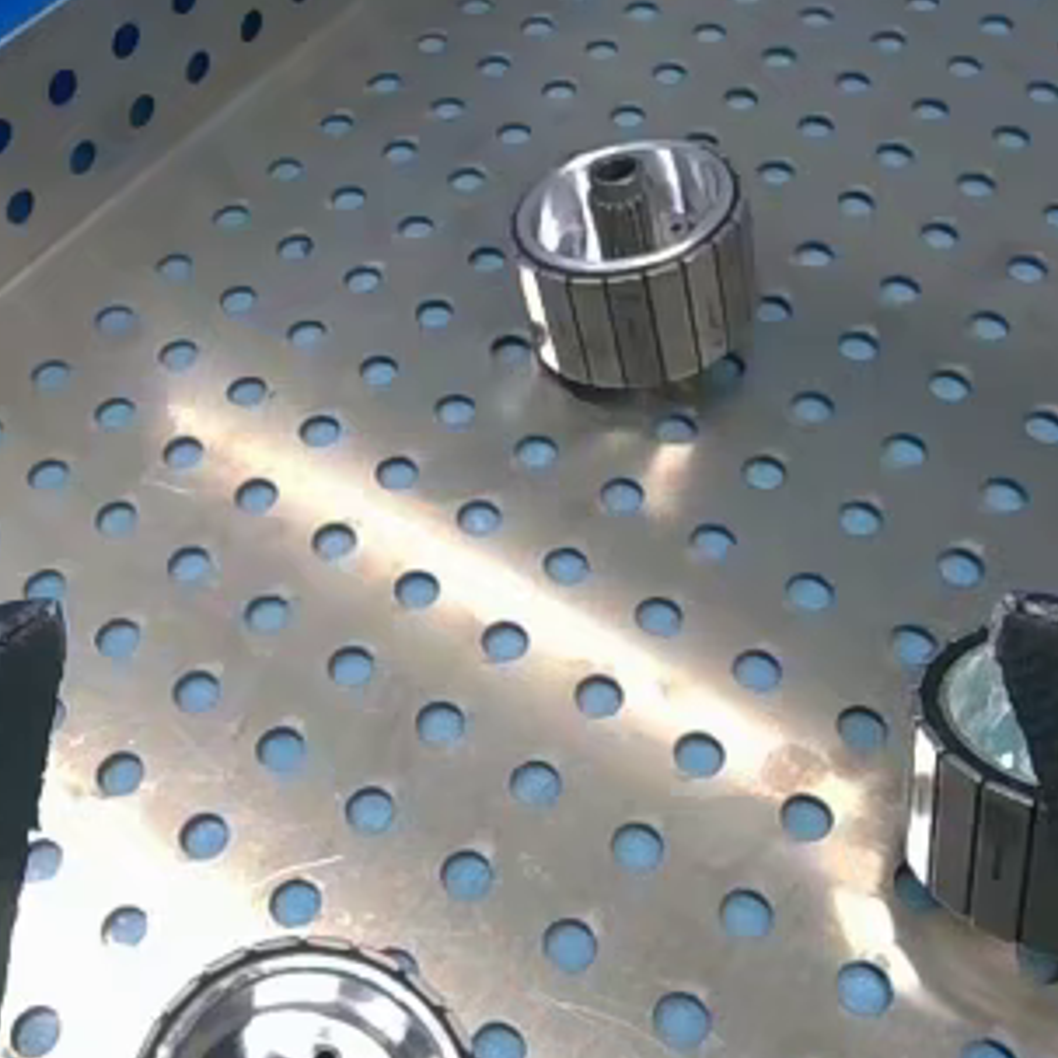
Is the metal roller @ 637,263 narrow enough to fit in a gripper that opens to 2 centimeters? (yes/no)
no
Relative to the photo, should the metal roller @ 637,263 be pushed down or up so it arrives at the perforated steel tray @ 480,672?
down
